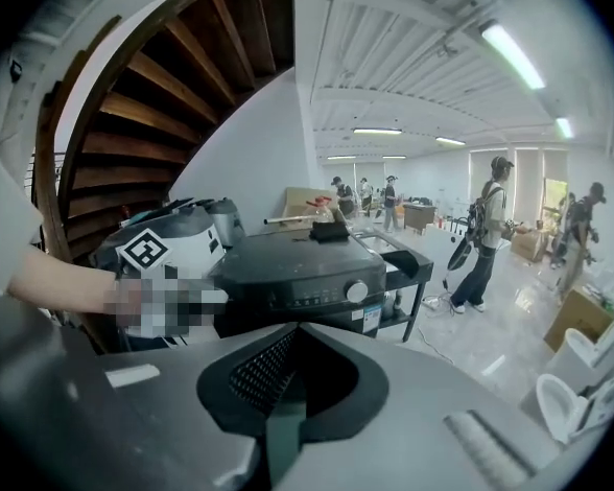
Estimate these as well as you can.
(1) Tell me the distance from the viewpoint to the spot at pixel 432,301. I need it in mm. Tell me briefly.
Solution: The depth of the spot at pixel 432,301 is 1583 millimeters.
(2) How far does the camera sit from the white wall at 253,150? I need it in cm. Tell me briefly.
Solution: Relative to the camera, the white wall at 253,150 sits at a depth of 147.5 centimeters.
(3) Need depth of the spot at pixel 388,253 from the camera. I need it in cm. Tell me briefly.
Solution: The range from the camera to the spot at pixel 388,253 is 108.2 centimeters.
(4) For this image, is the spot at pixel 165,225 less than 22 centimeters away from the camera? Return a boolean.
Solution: false
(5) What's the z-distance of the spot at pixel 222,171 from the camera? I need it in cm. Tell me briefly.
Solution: From the viewpoint of this photo, the spot at pixel 222,171 is 150.4 centimeters away.
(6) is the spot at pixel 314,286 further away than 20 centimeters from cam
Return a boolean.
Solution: true
